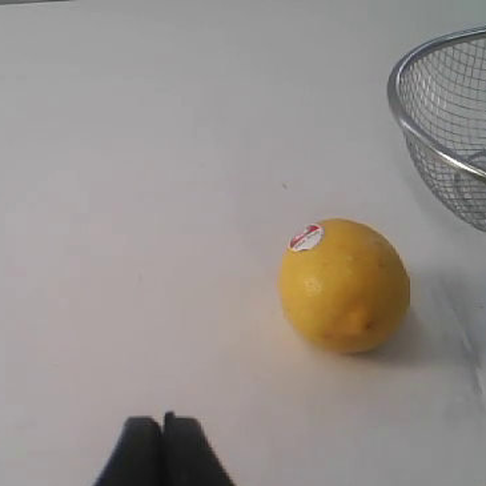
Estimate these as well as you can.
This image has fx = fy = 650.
Up or down: which image direction moves the gripper toward the basket @ (484, 100)? -> up
Is the straight-line distance between the gripper's fingertips and the lemon @ (342, 276) at most 0.074 m? -> no
For the basket @ (484, 100) to end up at the lemon @ (342, 276), does it shift right or left? -> left
The red-and-white sticker @ (309, 239): which way does the basket @ (484, 100) have to move to get there, right or left? -> left
Tell me whether the lemon @ (342, 276) has to head closer to the camera or farther from the camera to reach the basket @ (484, 100). -> farther
Going by the picture alone, is the red-and-white sticker @ (309, 239) up or down from the basket @ (484, 100)? One word. -> down
What depth direction, closer to the camera or farther from it, takes the red-and-white sticker @ (309, 239) to the basket @ (484, 100)? -> farther
